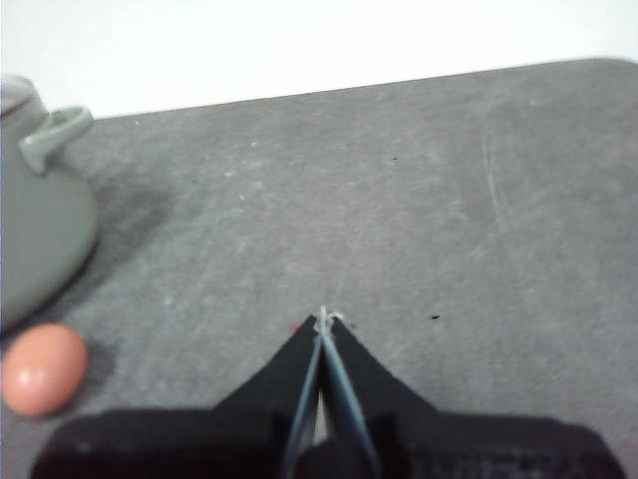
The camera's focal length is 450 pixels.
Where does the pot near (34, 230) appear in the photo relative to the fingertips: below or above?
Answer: In the photo, the pot near (34, 230) is above the fingertips.
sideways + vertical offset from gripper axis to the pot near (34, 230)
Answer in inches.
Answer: It's 7.8in left and 1.3in down in the gripper's frame.
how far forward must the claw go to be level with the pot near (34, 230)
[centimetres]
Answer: I'd say 17.4cm.
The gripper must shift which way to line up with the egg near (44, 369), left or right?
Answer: Left, that's it.
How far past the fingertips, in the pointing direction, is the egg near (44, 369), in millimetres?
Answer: 92mm along the approach axis.
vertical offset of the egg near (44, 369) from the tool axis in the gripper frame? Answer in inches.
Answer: The TCP, moving up or down in the gripper's frame to center on the egg near (44, 369), needs to go 3.4in down.
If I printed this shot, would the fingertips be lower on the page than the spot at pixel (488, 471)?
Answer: No.
